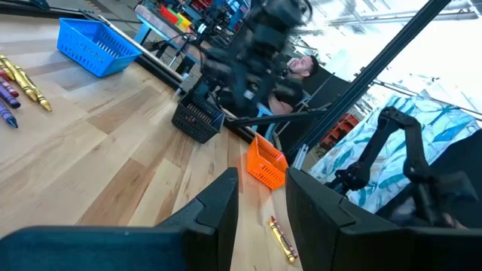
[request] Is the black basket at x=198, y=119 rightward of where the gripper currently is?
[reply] no
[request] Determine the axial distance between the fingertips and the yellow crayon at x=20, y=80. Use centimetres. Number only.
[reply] 23.5
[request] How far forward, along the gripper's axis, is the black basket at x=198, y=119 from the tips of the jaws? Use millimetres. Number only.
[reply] 412
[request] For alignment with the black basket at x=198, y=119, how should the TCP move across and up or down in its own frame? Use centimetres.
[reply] 10.8 left and 8.8 down
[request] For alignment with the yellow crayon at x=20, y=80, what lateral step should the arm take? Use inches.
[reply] 12.2 left
